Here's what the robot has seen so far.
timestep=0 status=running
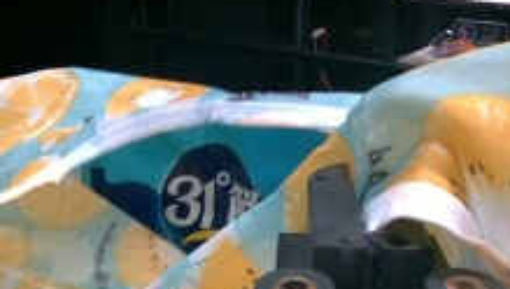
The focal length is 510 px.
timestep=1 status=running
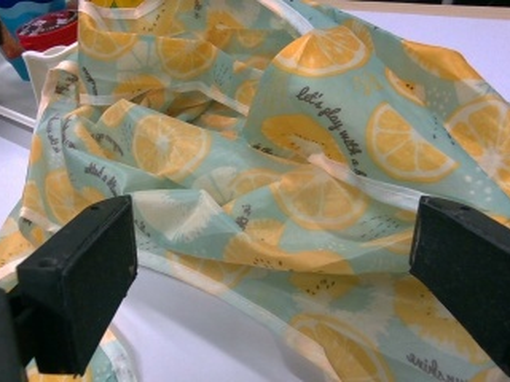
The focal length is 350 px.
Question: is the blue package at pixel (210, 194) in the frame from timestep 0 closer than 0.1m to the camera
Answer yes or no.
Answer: No

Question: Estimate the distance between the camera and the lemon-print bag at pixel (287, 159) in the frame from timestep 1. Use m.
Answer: About 0.17m.

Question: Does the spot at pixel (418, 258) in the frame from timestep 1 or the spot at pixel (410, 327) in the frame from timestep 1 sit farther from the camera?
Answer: The spot at pixel (410, 327) in the frame from timestep 1 is the farther one.

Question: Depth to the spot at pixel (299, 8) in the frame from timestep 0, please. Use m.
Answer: 2.13m.

